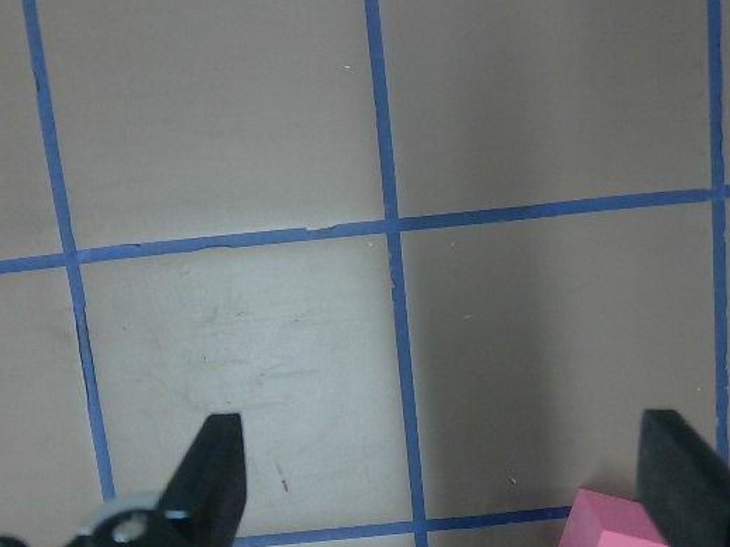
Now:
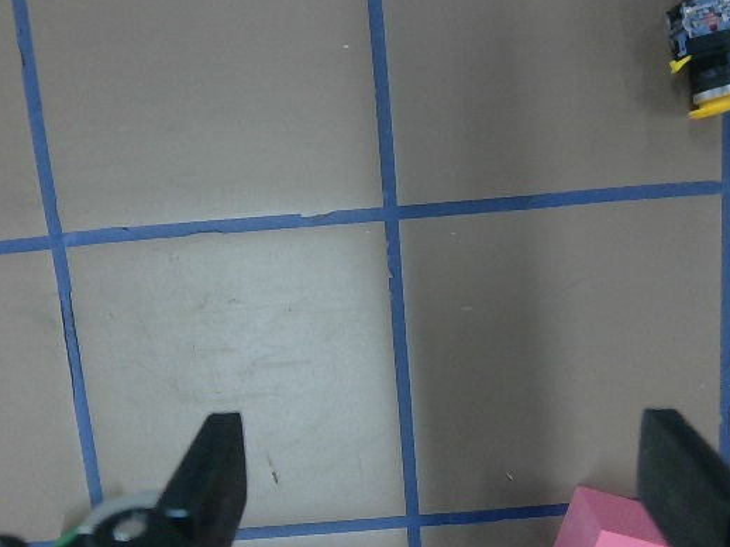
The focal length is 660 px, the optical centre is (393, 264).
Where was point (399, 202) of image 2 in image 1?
[400, 214]
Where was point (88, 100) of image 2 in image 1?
[100, 123]
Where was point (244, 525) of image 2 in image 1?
[254, 531]
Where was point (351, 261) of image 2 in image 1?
[355, 272]
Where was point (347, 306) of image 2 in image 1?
[352, 316]
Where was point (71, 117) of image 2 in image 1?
[84, 139]
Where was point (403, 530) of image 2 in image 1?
[410, 536]
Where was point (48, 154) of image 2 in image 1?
[62, 174]
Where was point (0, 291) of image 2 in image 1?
[17, 307]
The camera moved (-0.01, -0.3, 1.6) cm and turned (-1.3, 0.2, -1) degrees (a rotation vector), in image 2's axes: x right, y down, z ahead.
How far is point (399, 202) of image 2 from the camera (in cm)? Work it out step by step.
In image 1: (400, 214)
Lens distortion: small
With the camera's turn undone = (400, 214) rotated by (1.3, -0.2, 1) degrees = (399, 199)
Shift in y = 199 - 202 = -3 px, too small to triangulate
Depth by eye ≈ 46.7 cm
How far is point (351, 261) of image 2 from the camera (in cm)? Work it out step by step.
In image 1: (355, 272)
Lens distortion: small
With the camera's turn undone = (355, 272) rotated by (1.3, -0.2, 1) degrees = (353, 256)
Shift in y = 256 - 261 = -5 px, too small to triangulate
Depth by eye ≈ 47.4 cm
